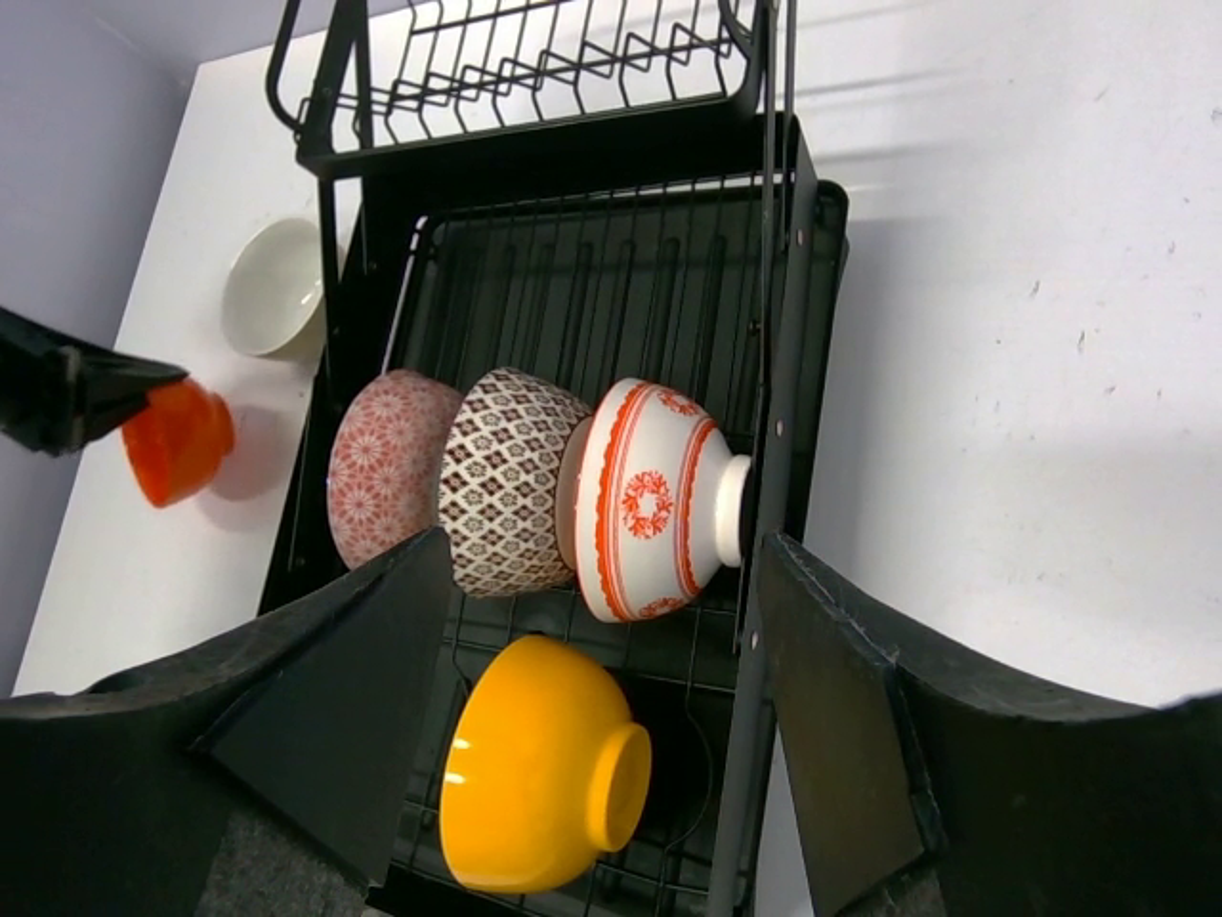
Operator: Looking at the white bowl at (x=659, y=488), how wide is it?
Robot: The white bowl at (x=659, y=488): about 7 cm.
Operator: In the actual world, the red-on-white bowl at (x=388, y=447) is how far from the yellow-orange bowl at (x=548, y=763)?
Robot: About 16 cm apart.
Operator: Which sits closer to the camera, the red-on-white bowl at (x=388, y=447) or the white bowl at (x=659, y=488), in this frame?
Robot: The white bowl sits closer.
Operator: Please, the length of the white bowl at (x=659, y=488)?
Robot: Somewhere around 10 cm.
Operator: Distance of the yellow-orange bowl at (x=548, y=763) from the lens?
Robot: Estimated at 30 cm.
